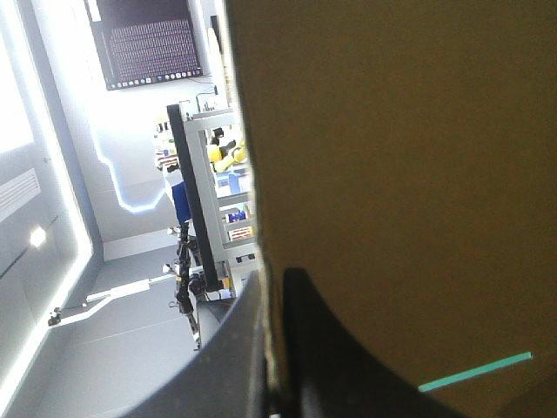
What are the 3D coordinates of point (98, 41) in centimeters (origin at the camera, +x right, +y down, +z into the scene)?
(-179.1, -148.9, 441.8)

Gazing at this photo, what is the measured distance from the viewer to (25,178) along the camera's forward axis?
4.123m

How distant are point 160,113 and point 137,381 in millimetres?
2674

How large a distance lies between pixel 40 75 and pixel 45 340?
2497mm

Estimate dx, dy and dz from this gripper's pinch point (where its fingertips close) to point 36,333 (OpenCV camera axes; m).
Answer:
(-2.139, 1.278, 3.789)

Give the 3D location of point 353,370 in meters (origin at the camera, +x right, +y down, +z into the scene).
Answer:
(0.013, 0.030, 0.071)

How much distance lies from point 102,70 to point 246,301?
4.892m

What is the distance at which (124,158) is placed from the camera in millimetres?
4793

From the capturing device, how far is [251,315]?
9.0cm

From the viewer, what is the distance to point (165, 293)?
4.419 metres

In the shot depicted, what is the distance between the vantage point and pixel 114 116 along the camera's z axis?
183.09 inches

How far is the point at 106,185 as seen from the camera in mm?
4837

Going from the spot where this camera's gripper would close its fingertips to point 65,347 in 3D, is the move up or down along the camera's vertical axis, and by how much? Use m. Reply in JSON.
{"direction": "down", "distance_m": 1.421}

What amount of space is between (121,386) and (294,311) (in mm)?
3957

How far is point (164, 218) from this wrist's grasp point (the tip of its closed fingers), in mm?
5114

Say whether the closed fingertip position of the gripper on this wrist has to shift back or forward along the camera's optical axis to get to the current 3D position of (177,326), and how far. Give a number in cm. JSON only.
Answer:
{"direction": "forward", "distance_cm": 390.4}

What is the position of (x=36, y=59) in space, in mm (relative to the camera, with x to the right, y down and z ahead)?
(-2321, -1250, 4244)

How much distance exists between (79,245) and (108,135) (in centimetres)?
125.9

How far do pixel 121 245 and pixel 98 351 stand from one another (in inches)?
58.87

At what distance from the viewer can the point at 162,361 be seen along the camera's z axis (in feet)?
12.068

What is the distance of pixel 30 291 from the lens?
3.976 metres

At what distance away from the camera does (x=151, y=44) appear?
177.63 inches
